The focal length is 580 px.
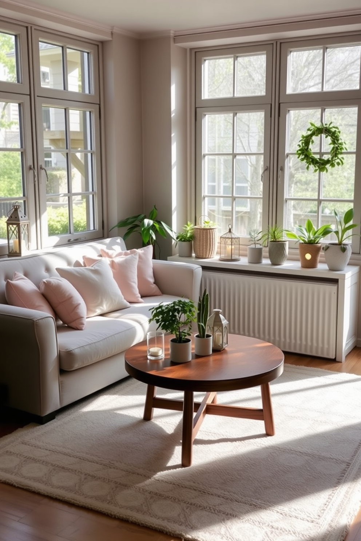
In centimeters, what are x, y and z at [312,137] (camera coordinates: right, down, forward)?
(106, -106, 466)

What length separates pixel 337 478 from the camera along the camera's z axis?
277cm

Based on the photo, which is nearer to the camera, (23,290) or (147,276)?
(23,290)

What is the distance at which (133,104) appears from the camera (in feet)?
16.8

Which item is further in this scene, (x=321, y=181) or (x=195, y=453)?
(x=321, y=181)

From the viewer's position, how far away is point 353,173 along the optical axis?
4602 mm

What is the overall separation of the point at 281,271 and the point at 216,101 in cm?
163

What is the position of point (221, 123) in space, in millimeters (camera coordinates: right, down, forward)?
(360, -1293, 5125)

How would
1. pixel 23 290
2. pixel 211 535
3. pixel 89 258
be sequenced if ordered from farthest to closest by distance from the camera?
pixel 89 258 > pixel 23 290 > pixel 211 535

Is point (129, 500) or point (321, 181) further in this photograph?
point (321, 181)

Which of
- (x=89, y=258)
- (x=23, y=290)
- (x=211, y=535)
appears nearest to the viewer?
(x=211, y=535)

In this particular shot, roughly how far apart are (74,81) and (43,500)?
3.34 meters

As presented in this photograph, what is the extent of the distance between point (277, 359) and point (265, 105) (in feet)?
8.43

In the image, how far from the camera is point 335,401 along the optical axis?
3.67 meters

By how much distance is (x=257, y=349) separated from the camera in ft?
10.6

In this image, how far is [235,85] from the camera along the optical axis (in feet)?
16.4

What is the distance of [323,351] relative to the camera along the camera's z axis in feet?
14.8

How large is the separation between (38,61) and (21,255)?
1458 millimetres

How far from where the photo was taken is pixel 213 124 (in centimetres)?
517

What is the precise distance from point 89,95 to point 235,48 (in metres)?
1.29

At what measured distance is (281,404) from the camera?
11.9ft

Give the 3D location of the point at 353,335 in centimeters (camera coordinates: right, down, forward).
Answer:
(138, 52, 466)

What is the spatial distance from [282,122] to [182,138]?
36.2 inches
